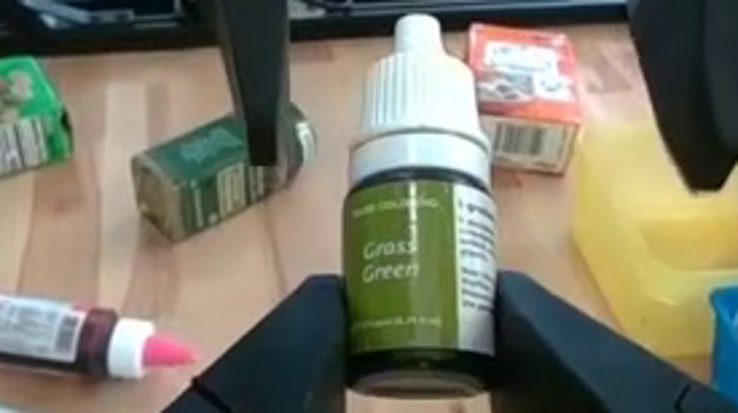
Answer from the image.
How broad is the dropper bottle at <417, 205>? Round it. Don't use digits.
two centimetres

